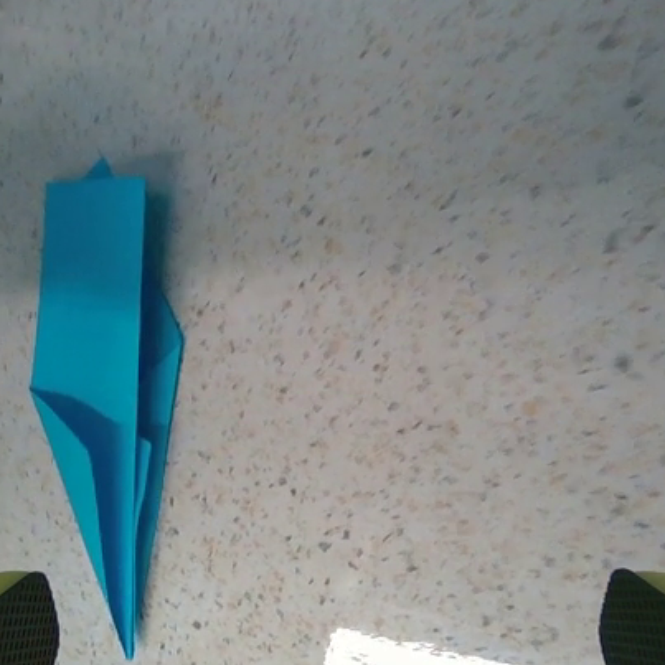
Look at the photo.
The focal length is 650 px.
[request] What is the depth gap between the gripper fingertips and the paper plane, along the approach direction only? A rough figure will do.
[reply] About 15 centimetres
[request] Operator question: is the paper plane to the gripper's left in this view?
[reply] Yep
